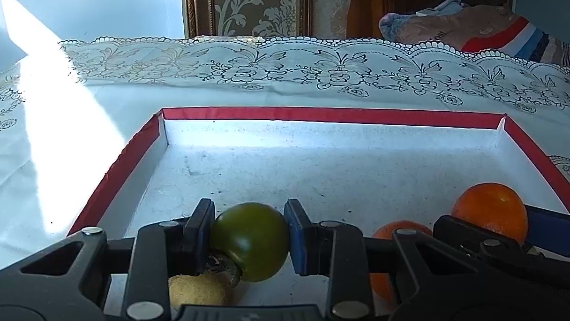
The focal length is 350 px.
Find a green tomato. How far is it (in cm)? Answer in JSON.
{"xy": [251, 233], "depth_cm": 12.1}
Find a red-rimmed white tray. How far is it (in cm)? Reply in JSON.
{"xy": [368, 170], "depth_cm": 25.7}
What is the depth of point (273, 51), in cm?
52.4
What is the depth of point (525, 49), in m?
1.194
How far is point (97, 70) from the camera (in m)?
0.487
